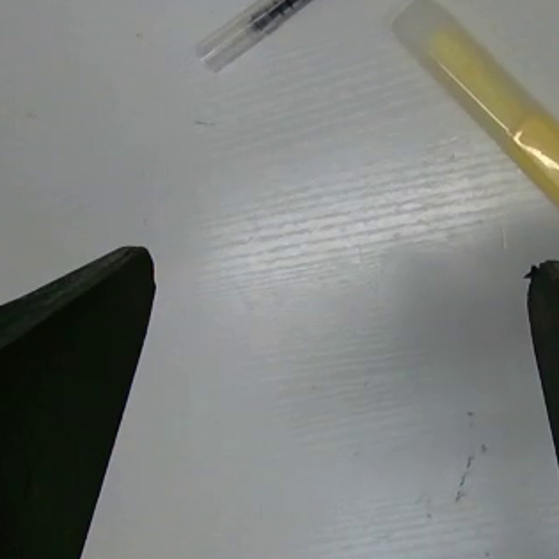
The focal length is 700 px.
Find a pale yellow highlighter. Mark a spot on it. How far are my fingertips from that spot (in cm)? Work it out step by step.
Where the fingertips would meet: pixel (335, 269), depth ≈ 14.9 cm
Pale yellow highlighter: pixel (547, 153), depth ≈ 28.9 cm
Ahead = object depth − fingertip depth = 28.9 − 14.9 = 14.0 cm
Right of the fingertips ≈ 8.2 cm
Down from the fingertips ≈ -3.2 cm
Distance = √(ahead² + right² + down²) = √(14.0² + 8.2² + (-3.2)²) = 16.5 cm
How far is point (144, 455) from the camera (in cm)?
33.5
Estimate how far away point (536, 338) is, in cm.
14.2
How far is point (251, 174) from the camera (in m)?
0.331
